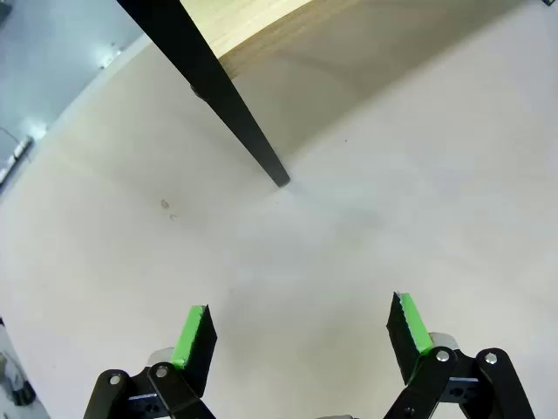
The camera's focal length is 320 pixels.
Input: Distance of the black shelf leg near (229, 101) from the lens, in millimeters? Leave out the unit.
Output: 113
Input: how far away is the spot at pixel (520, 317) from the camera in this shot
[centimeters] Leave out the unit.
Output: 20.2
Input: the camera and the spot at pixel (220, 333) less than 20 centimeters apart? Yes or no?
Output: no
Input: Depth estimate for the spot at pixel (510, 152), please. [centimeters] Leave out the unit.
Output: 21.7
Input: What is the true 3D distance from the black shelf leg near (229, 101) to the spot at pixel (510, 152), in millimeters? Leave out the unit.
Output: 241
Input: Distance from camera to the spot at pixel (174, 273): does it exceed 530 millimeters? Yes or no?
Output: no
